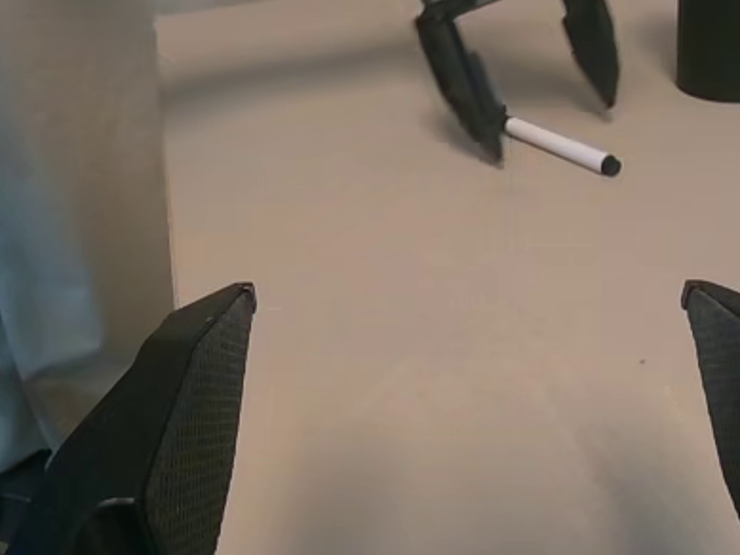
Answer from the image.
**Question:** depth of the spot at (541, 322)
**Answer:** Roughly 270mm

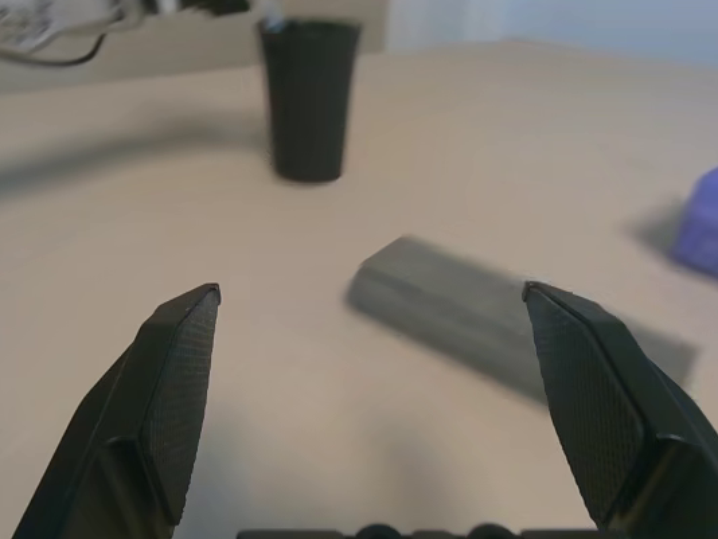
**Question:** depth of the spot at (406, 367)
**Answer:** Roughly 262mm

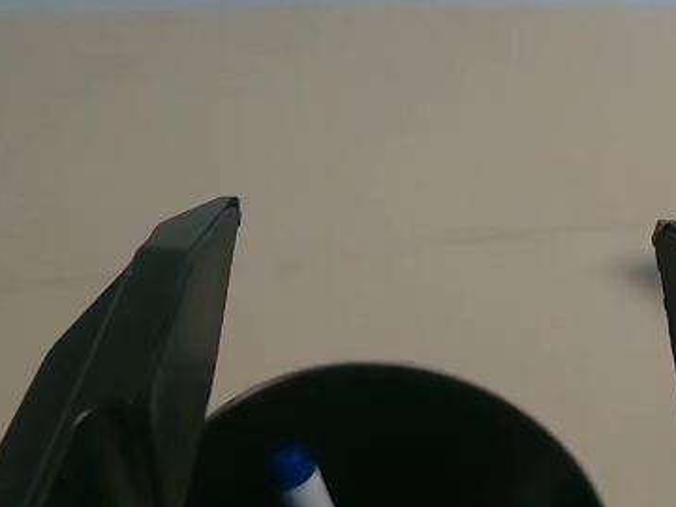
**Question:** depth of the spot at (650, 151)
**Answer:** Roughly 559mm

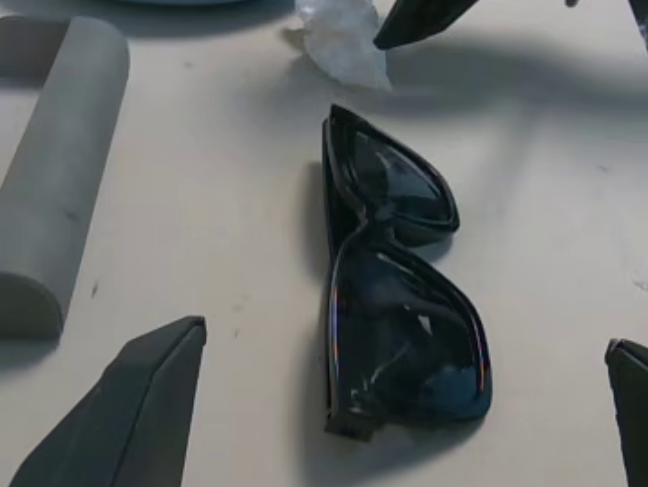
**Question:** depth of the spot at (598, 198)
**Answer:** Roughly 297mm

